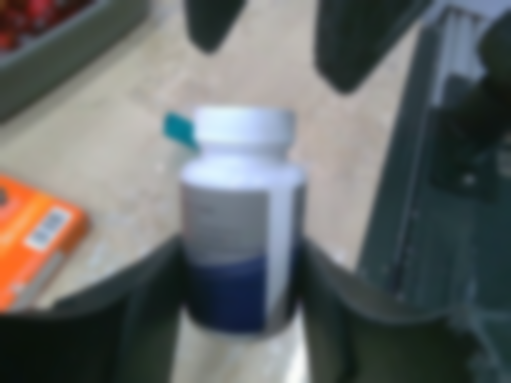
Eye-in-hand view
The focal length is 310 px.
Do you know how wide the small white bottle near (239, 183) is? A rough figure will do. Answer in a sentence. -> Width-wise, the small white bottle near (239, 183) comes in at 5 centimeters.
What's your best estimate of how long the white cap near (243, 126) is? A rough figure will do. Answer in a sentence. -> The overall length of the white cap near (243, 126) works out to 4 centimeters.
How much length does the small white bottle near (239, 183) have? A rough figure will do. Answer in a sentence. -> Tip to tip, the small white bottle near (239, 183) measures about 8 centimeters.
